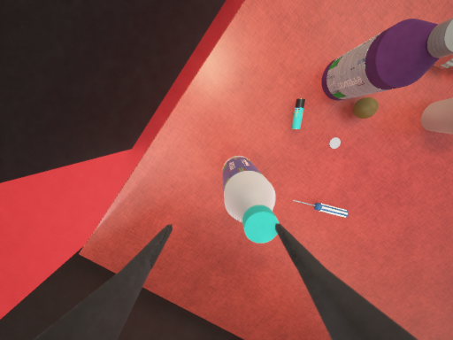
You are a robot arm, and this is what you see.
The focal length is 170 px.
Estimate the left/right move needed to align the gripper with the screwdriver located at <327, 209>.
I'd say 20.4 centimetres right.
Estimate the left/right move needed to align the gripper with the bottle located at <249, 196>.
I'd say 2.5 centimetres right.
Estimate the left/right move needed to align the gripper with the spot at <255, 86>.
I'd say 5.4 centimetres right.
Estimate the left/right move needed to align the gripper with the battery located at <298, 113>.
I'd say 12.8 centimetres right.
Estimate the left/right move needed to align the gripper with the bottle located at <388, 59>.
I'd say 17.9 centimetres right.
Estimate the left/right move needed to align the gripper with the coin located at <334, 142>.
I'd say 20.7 centimetres right.
